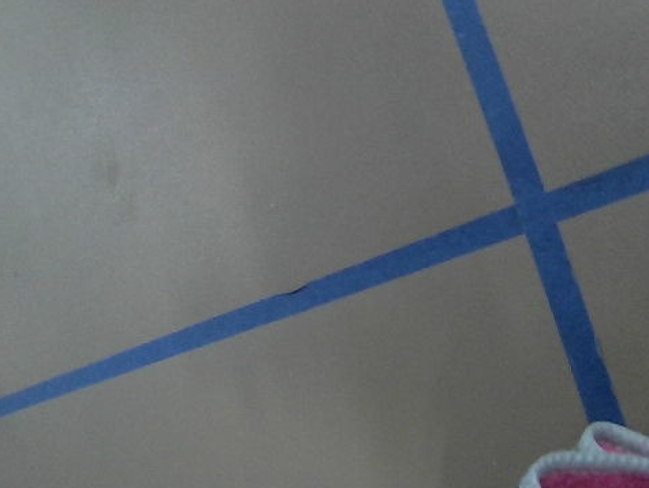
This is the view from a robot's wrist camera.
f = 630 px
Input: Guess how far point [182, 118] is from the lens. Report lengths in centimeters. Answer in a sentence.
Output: It's about 28.0 cm away.
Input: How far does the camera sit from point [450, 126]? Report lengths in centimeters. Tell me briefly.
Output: 21.5 cm, roughly.
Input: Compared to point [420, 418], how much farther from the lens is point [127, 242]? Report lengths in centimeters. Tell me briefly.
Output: by 8.0 cm
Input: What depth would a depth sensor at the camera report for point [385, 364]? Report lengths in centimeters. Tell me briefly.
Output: 22.4 cm.
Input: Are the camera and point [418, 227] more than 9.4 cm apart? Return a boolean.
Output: true
